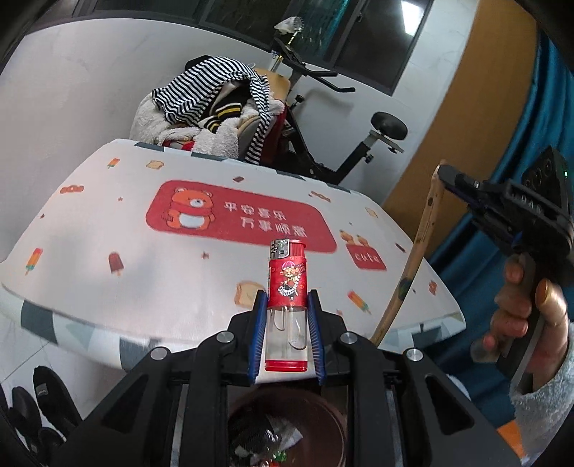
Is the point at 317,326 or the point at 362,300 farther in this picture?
the point at 362,300

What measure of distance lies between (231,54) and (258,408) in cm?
163.2

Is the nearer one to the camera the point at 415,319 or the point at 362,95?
the point at 415,319

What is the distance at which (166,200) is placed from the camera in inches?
14.98

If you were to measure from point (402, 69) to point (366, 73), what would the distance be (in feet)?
0.855

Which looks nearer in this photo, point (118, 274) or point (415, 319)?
point (118, 274)

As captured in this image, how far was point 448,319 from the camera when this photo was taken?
397mm

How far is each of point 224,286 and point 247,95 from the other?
2.657 ft

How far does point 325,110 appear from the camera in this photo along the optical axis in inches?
50.27

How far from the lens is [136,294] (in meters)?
0.226

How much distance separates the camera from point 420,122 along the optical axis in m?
0.995

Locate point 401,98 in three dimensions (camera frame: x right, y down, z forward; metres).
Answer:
(0.703, -0.845, 1.002)

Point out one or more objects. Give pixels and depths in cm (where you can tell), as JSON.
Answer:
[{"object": "bin", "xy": [323, 428]}, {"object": "table", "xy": [151, 273], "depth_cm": 25.8}, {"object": "exercise bike", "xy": [353, 162], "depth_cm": 108.8}]

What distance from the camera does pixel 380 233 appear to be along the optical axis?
0.592m

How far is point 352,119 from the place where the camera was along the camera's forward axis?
1.214 m

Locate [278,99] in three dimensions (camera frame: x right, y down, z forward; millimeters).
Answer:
(-31, -650, 887)

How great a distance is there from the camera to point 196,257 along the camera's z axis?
310mm

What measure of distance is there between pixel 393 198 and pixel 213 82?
851mm
